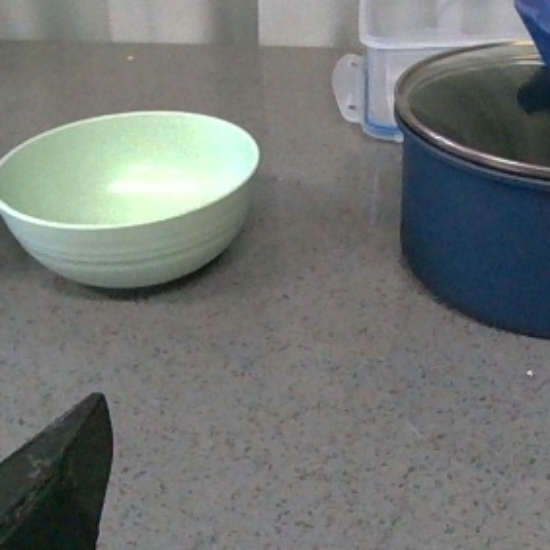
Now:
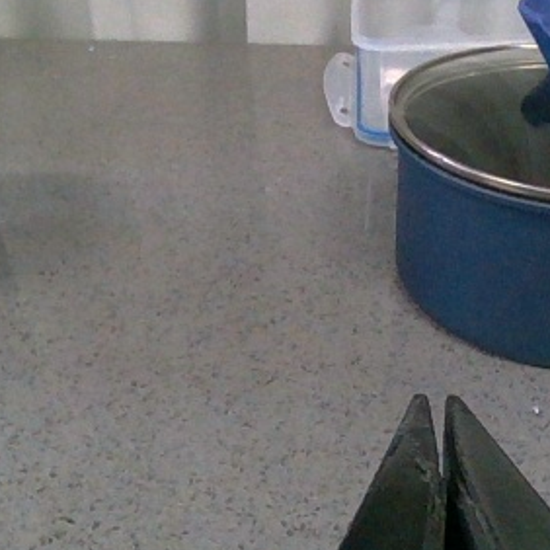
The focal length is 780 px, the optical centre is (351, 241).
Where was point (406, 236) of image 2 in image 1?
[410, 217]
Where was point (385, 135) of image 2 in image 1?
[391, 129]
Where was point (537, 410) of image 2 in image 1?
[531, 374]
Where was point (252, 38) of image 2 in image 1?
[264, 40]
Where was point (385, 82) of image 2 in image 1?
[391, 79]
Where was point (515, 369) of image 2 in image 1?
[511, 339]
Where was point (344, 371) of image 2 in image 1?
[352, 340]
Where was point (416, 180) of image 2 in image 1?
[418, 161]
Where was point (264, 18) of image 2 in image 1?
[275, 21]
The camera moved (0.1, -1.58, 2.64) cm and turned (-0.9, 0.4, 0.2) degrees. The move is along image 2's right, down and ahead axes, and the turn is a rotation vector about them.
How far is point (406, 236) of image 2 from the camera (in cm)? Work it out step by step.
Same point in image 1: (410, 217)
Lens distortion: small
Corrected for the turn = (410, 217) rotated by (0.9, -0.4, -0.2) degrees = (404, 205)
Disparity in y = 205 - 236 = -31 px
Pixels from centre = 205 - 241 = -36 px
Depth = (focal length * move down - pixels from centre * move ahead) / disparity = (780 * (-1.58) - (-36) * 2.64) / (-31) = (-1232.4 - (-95.04)) / (-31) = -1137.36 / (-31) = 36.7 cm
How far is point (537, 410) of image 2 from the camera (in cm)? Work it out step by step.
Same point in image 1: (531, 374)
Lens distortion: small
Corrected for the turn = (531, 374) rotated by (0.9, -0.4, -0.2) degrees = (525, 361)
Disparity in y = 361 - 410 = -49 px
Pixels from centre = 361 - 241 = 120 px
Depth = (focal length * move down - pixels from centre * move ahead) / disparity = (780 * (-1.58) - 120 * 2.64) / (-49) = (-1232.4 - 316.8) / (-49) = -1549.2 / (-49) = 31.6 cm
